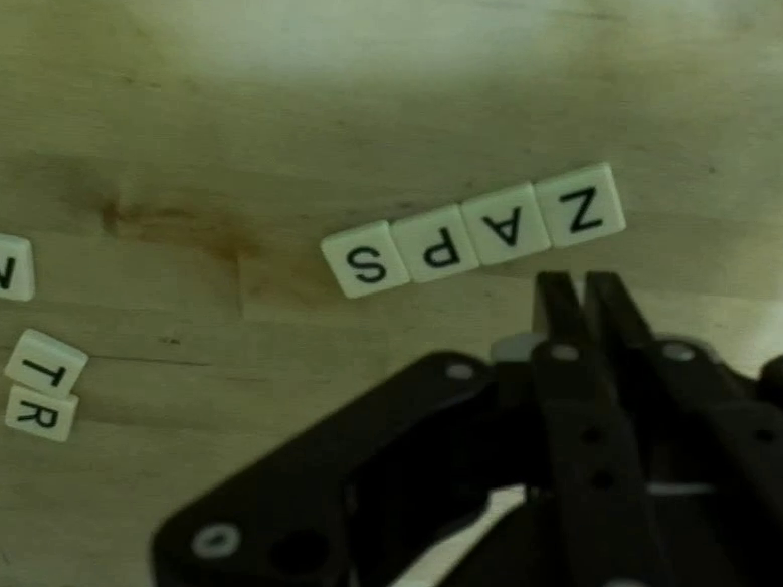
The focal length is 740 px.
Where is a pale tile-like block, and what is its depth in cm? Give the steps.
Position in the image: (360, 251)
Edge pixels: (332, 271), (397, 250)
Size in the image = sqrt((397 - 332)^2 + (271 - 250)^2) = 68 px
Actual size: about 1.9 cm
Distance from the camera = focal length * actual size / size in the image = 740 * 1.9 / 68 = 20.7 cm
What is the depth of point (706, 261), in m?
0.194
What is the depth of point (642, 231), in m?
0.189
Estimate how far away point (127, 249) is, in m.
0.195
